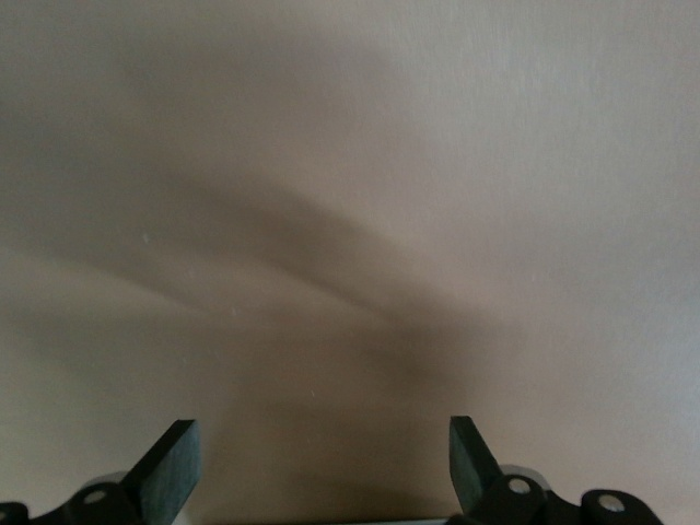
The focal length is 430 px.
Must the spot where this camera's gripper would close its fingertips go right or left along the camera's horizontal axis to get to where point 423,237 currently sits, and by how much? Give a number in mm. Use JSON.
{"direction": "right", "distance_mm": 49}

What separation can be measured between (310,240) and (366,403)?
0.124 m

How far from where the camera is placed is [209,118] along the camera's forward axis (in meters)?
0.203

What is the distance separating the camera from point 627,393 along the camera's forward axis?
28.2 cm

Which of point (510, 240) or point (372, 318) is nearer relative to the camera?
point (510, 240)

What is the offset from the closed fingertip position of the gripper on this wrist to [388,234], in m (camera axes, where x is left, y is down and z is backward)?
(-0.030, -0.080, -0.066)

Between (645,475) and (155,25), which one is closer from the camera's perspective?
(155,25)

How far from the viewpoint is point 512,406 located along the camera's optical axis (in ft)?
0.942

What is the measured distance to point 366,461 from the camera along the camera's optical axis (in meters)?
0.314

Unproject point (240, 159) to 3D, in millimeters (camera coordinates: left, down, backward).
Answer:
(57, -54, -212)

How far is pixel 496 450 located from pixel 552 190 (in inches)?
7.65

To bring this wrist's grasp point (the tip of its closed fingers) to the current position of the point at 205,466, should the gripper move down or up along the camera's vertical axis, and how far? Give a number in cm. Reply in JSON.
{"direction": "down", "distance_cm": 8.8}

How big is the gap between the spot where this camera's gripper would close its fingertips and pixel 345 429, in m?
0.144

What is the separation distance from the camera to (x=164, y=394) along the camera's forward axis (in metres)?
0.284

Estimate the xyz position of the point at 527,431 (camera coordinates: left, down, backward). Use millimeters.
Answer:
(-124, 117, -299)

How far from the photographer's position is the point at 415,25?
18.5cm

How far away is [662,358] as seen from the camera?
0.268 m

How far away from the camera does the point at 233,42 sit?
0.617 ft

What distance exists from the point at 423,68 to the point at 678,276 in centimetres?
18.9

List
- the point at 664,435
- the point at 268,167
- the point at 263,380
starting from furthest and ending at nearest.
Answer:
the point at 664,435, the point at 263,380, the point at 268,167

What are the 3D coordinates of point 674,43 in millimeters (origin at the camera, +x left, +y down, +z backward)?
(-143, -100, -188)

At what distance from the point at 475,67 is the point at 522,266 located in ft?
0.359

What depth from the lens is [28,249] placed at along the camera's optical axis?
235 mm

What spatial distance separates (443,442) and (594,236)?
0.174 metres

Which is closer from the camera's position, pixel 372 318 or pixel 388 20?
pixel 388 20

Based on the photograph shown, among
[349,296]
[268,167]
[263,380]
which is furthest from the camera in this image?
[263,380]
